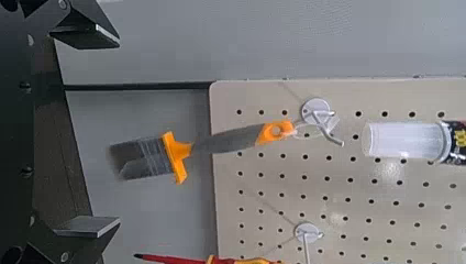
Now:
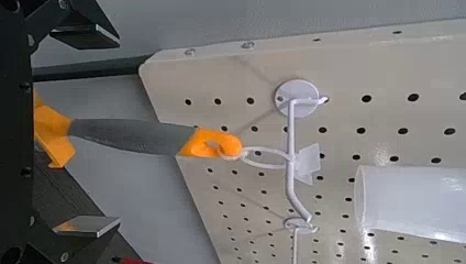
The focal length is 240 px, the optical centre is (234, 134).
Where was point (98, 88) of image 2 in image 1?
[161, 103]
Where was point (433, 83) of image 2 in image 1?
[394, 105]
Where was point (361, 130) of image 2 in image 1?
[355, 136]
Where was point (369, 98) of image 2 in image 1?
[360, 113]
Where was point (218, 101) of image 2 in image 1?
[261, 112]
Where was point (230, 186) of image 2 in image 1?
[254, 190]
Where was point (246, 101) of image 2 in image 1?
[282, 113]
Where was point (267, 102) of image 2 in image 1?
[296, 114]
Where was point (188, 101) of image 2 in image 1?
[239, 111]
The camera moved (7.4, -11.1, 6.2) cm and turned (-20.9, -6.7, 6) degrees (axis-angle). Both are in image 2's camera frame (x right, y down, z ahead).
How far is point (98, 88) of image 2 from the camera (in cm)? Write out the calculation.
In image 1: (161, 103)
Lens distortion: small
Corrected for the turn = (161, 103) rotated by (20.9, 6.7, -6) degrees = (176, 15)
Shift in x = 176 - 98 = 78 px
Pixels from centre = 176 - 234 = -58 px
Depth = (focal length * move right - pixels from centre * move ahead) / shift = (240 * 7.4 - (-58) * 6.2) / 78 = (1776 - (-359.6)) / 78 = 2135.6 / 78 = 27.4 cm
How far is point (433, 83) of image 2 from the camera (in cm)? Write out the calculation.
In image 1: (394, 105)
Lens distortion: small
Corrected for the turn = (394, 105) rotated by (20.9, 6.7, -6) degrees = (456, -25)
Shift in y = -25 - 83 = -108 px
Pixels from centre = -25 - 134 = -159 px
Depth = (focal length * move down - pixels from centre * move ahead) / shift = (240 * (-11.1) - (-159) * 6.2) / (-108) = (-2664 - (-985.8)) / (-108) = -1678.2 / (-108) = 15.5 cm
